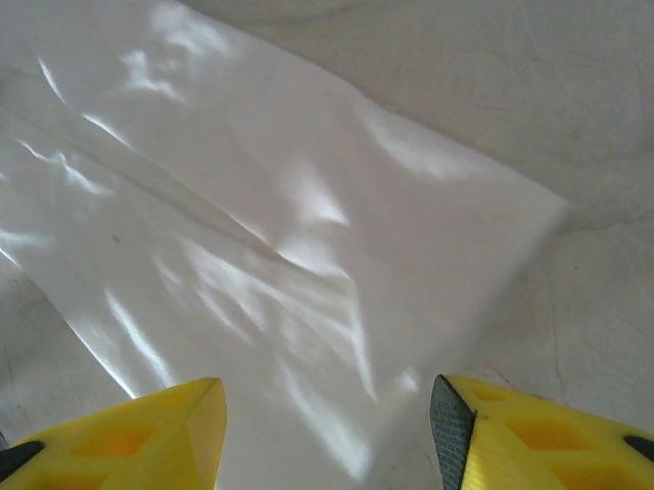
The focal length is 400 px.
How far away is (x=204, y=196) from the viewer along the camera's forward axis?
0.269 metres

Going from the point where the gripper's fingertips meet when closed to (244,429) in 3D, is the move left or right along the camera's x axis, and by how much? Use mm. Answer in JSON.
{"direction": "left", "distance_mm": 44}

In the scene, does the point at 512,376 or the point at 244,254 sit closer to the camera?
the point at 512,376

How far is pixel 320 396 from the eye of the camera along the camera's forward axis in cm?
20.9

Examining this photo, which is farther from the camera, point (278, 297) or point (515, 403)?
point (278, 297)

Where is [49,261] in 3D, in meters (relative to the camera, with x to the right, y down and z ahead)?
(-0.216, 0.012, 0.315)

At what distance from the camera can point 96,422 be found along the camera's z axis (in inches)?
2.77

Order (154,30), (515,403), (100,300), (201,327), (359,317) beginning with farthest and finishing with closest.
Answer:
(154,30) > (100,300) > (201,327) > (359,317) > (515,403)

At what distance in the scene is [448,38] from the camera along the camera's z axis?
0.229 meters

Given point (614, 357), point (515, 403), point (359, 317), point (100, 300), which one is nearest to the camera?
point (515, 403)

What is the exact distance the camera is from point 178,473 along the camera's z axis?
6.7cm

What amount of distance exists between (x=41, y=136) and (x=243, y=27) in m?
0.216

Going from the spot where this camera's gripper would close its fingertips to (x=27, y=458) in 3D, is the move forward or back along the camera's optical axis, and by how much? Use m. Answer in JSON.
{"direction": "back", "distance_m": 0.033}

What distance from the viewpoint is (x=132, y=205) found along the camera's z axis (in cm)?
29.3

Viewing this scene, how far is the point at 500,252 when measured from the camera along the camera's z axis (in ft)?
0.631

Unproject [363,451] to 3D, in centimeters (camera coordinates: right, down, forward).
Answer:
(2.0, 10.0, 19.5)

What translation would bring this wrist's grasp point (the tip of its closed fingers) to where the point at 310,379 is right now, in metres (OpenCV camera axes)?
(-0.008, 0.036, 0.120)

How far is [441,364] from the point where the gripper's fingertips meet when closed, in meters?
0.115

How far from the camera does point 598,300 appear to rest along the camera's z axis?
6.81 inches

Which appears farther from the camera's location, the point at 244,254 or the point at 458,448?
the point at 244,254

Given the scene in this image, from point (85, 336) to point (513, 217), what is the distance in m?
0.285

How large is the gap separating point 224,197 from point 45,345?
0.591ft

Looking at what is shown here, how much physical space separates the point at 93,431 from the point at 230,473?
0.577ft

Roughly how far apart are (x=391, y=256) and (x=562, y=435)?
0.147 metres

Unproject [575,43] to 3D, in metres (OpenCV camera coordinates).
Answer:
(0.128, -0.103, 0.201)

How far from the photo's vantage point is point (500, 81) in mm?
212

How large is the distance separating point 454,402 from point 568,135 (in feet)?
0.561
